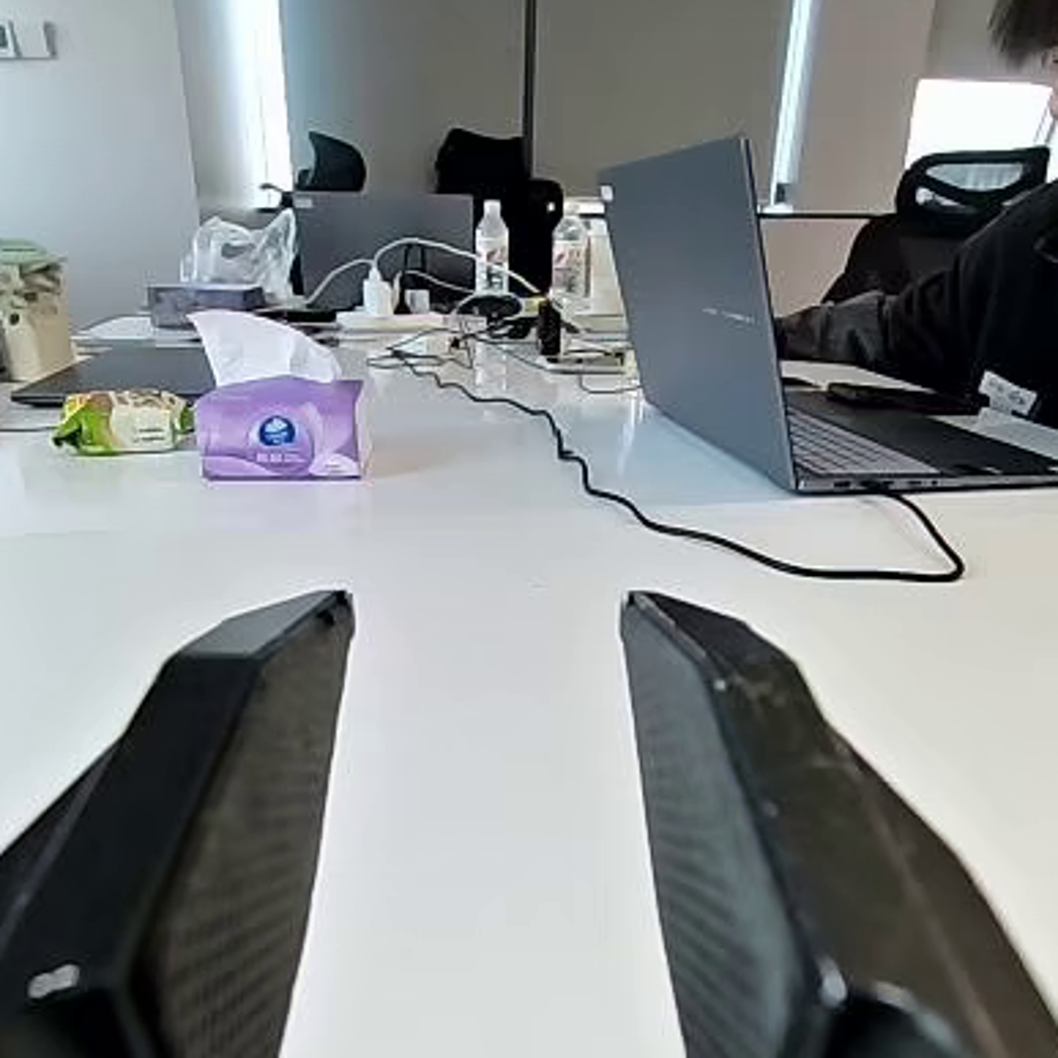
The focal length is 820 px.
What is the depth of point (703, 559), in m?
0.507
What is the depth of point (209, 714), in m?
0.067
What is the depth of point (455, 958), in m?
0.229
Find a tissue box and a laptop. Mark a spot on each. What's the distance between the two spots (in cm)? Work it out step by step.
Tissue box: pixel (272, 425), depth ≈ 64.5 cm
Laptop: pixel (788, 438), depth ≈ 61.9 cm
Difference across the image ≈ 39.5 cm
Depth difference = 64.5 - 61.9 = 2.6 cm
Total distance = sqrt(difference across the image^2 + depth difference^2) = sqrt(39.5^2 + 2.6^2) = 39.6 cm
